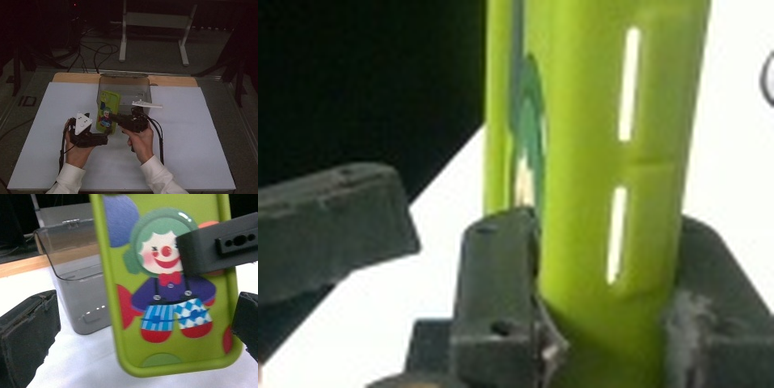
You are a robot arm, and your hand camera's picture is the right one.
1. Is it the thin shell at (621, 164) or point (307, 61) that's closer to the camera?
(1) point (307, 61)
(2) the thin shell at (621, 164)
2
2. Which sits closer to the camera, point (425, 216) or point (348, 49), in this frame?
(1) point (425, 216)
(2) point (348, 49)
1
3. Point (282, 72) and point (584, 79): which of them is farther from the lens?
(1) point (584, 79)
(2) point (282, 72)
2
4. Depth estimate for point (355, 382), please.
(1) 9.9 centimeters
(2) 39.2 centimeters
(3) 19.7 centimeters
2
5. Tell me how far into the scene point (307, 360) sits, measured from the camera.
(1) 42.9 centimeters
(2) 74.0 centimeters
1
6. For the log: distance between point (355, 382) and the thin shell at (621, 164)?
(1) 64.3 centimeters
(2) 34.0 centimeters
2
